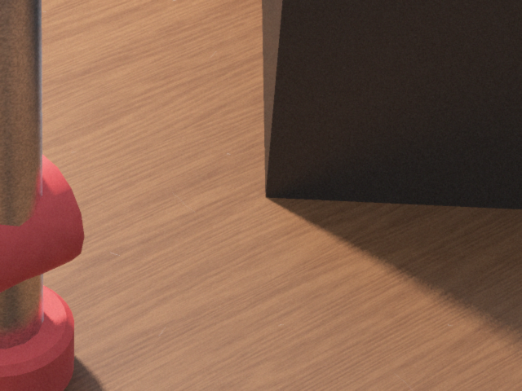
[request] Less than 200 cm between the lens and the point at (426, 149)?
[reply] yes
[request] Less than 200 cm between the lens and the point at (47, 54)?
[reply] yes
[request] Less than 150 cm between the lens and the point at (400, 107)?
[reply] yes
